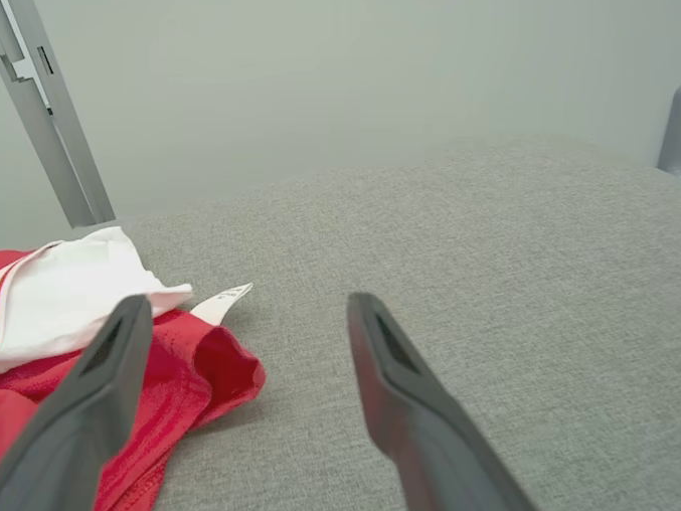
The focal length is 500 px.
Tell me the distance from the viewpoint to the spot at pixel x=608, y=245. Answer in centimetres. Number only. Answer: 33
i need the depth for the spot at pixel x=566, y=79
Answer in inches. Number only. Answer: 33
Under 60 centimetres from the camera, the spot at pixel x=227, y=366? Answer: Yep.
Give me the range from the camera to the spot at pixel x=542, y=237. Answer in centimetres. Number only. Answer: 34
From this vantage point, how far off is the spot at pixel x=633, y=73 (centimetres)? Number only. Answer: 87
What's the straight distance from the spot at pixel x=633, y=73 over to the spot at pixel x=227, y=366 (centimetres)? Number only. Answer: 88
